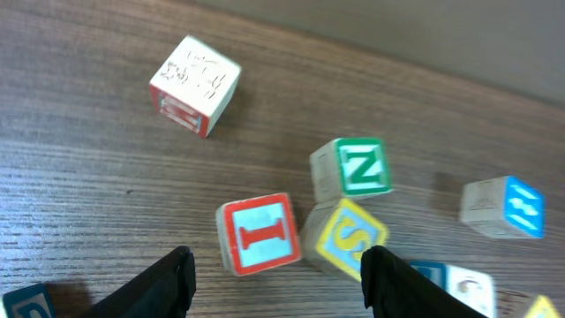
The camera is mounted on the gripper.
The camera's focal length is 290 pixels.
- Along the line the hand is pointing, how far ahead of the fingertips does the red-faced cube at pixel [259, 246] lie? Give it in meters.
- About 0.022 m.
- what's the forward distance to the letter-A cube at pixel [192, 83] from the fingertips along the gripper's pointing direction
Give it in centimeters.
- About 6.3 cm.
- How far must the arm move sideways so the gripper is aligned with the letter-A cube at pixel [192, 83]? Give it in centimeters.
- Left: 4.1 cm.
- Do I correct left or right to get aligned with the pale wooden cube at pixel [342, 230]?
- Right.
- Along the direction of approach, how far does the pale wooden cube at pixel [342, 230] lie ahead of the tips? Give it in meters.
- About 0.035 m.
